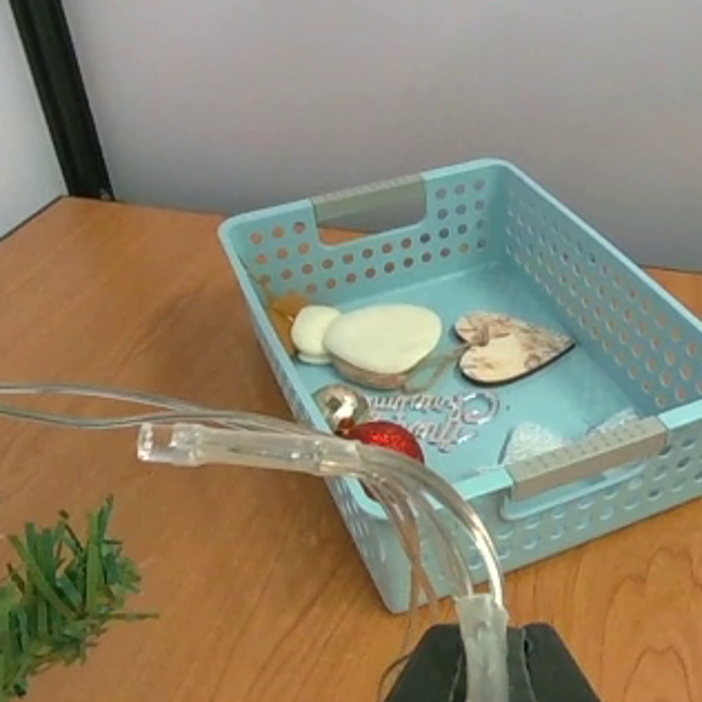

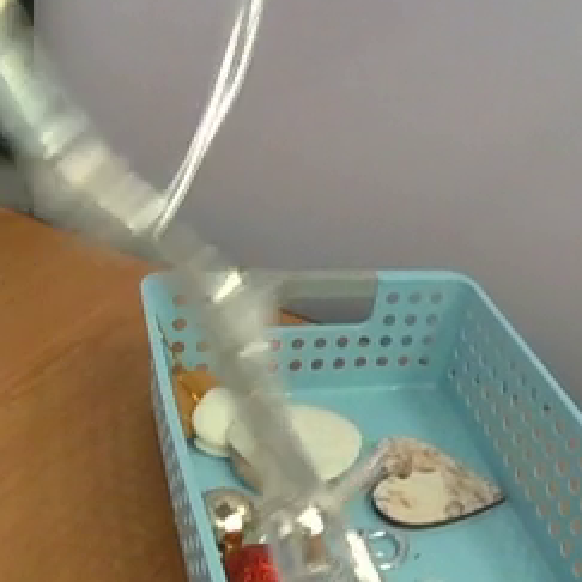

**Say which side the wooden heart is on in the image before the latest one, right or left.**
right

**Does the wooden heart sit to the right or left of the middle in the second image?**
right

